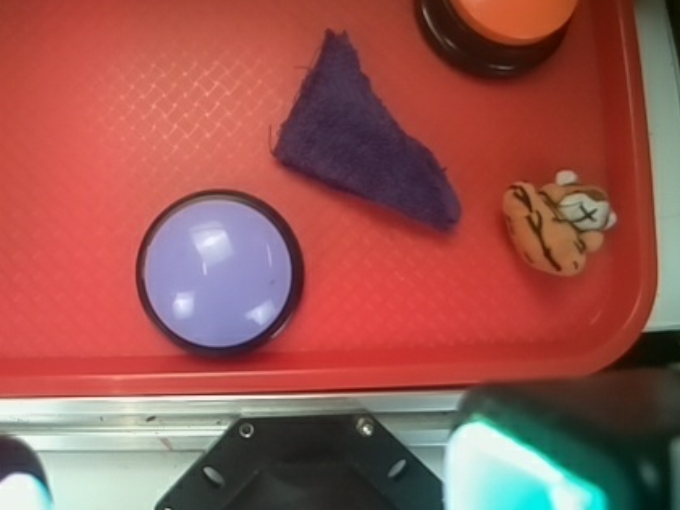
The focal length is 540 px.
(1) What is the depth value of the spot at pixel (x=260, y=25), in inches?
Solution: 11.7
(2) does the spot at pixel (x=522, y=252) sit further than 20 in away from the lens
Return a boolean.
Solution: False
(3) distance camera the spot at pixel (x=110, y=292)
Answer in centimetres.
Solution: 27.1
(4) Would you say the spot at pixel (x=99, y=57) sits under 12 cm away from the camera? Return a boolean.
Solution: False
